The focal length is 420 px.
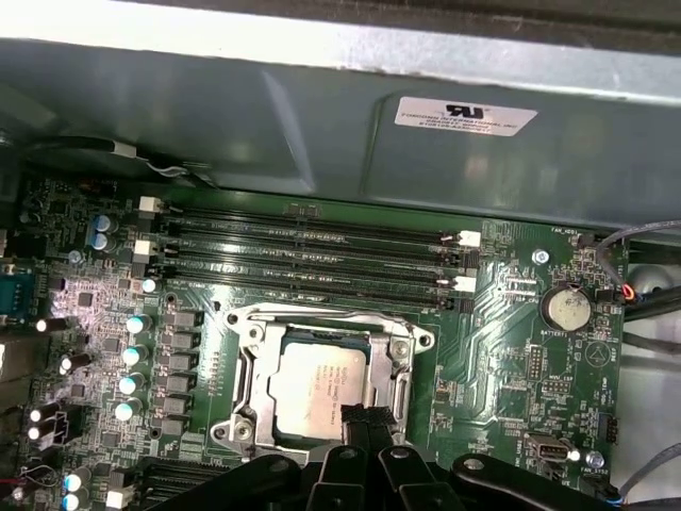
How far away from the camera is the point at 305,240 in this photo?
20.5 centimetres

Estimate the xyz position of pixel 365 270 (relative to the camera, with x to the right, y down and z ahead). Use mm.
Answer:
(12, 5, 204)

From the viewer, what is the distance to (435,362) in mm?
204

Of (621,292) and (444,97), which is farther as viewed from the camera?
(621,292)

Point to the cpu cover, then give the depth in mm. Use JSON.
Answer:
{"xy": [325, 367], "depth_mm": 196}

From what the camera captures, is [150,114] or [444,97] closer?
[444,97]

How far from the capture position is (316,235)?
0.673 ft

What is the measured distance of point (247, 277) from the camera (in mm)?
206

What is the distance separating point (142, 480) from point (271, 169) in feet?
0.505

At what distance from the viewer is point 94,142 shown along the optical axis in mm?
157

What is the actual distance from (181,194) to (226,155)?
5.1 centimetres

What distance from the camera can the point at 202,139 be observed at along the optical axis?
0.151 m

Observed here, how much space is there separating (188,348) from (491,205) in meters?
0.156

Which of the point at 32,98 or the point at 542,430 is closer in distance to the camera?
the point at 32,98

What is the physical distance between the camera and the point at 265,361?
198mm

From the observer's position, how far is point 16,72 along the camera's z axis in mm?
109

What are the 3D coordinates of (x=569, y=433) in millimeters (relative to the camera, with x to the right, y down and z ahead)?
(111, 84, 201)

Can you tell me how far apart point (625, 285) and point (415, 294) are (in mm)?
92
